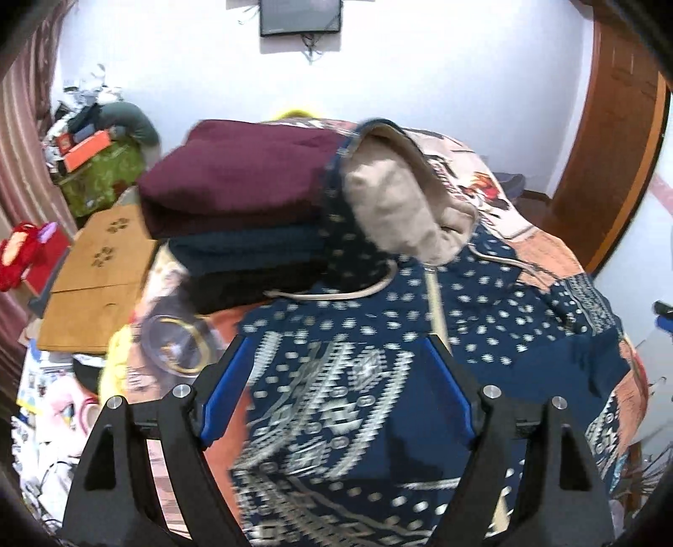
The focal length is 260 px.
Quick one: depth of the surface at (378,392)? No need to be exact.

~22 centimeters

In this picture, how far from the camera is the surface at (499,175)? No need to be exact.

~136 centimeters

Guess how far the surface at (216,227) is from the lens. No need to be exact.

~22 centimeters

